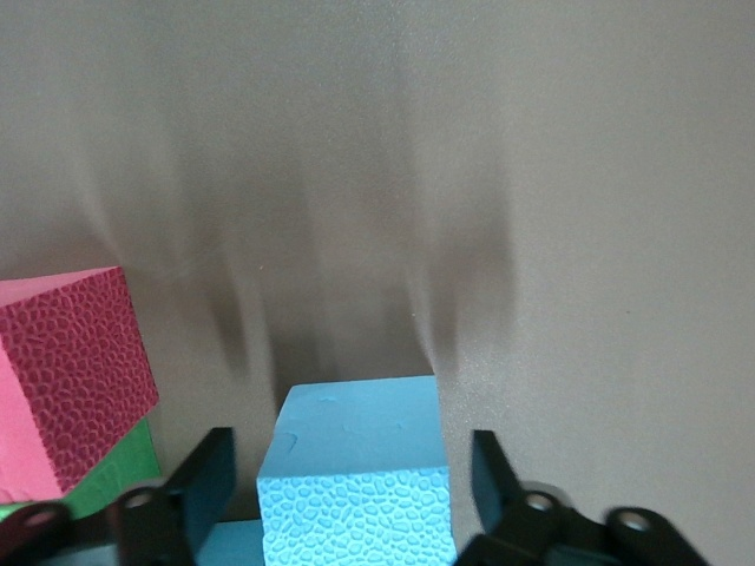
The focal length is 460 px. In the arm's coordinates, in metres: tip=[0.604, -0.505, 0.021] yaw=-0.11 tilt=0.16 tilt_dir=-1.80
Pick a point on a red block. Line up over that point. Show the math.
Red block: at (71, 377)
Going straight down, the gripper lands at: (352, 460)
Error right in the image: about -0.089 m
Error up in the image: about 0.037 m
Image right, in the arm's axes = (cos(yaw), sin(yaw)) = (cos(-0.11), sin(-0.11)) = (0.994, -0.110)
Image up, in the arm's axes = (-sin(yaw), cos(yaw)) = (0.110, 0.994)
Move = error right * image right + error up * image up = -0.089 * (0.994, -0.110) + 0.037 * (0.110, 0.994) = (-0.084, 0.047) m
Goal = tip + move = (0.604, -0.505) + (-0.084, 0.047) = (0.520, -0.458) m
Length of the move = sqrt((-0.084)^2 + 0.047^2) = 0.096 m
Already lined up (within 0.02 m)? 0.096 >= 0.02, so no
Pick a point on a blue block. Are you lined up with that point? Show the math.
Blue block: at (360, 473)
Going straight down, the gripper lands at: (352, 460)
Error right in the image: about 0.006 m
Error up in the image: about 0.020 m (measured in the arm's xy plane; from this camera angle, the point appears below the landing spot)
Image right, in the arm's axes = (cos(yaw), sin(yaw)) = (cos(-0.11), sin(-0.11)) = (0.994, -0.110)
Image up, in the arm's axes = (-sin(yaw), cos(yaw)) = (0.110, 0.994)
Move = error right * image right + error up * image up = 0.006 * (0.994, -0.110) + 0.020 * (0.110, 0.994) = (0.008, 0.019) m
Goal = tip + move = (0.604, -0.505) + (0.008, 0.019) = (0.612, -0.486) m
Length of the move = sqrt(0.008^2 + 0.019^2) = 0.021 m
Lined up (within 0.02 m)? 0.021 >= 0.02, so no
